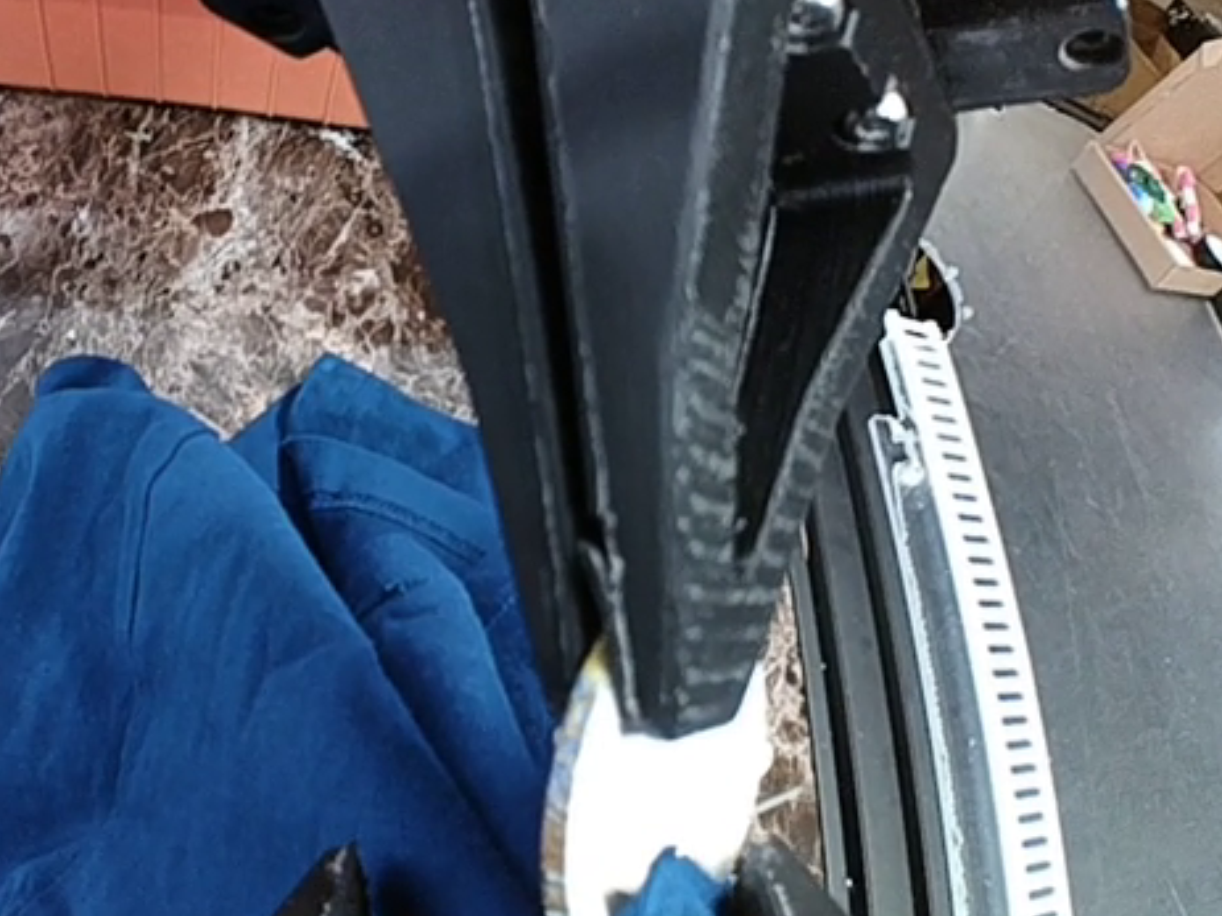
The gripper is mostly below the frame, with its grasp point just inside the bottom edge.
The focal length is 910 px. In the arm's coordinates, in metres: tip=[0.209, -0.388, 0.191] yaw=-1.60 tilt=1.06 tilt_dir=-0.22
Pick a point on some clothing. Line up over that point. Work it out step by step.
Clothing: at (130, 795)
Spot straight below the gripper: (556, 884)
Offset right in the image ≈ -0.064 m
Offset up in the image ≈ 0.023 m
Image right, in the arm's axes = (cos(yaw), sin(yaw)) = (cos(-1.60), sin(-1.60)) = (-0.029, -1.000)
Image up, in the arm's axes = (-sin(yaw), cos(yaw)) = (1.000, -0.029)
Move = offset right * image right + offset up * image up = -0.064 * (-0.029, -1.000) + 0.023 * (1.000, -0.029) = (0.025, 0.063) m
New position = tip + move = (0.209, -0.388) + (0.025, 0.063) = (0.234, -0.325) m
Length of the move = sqrt(0.025^2 + 0.063^2) = 0.068 m
Already lined up (within 0.02 m)? 0.068 >= 0.02, so no
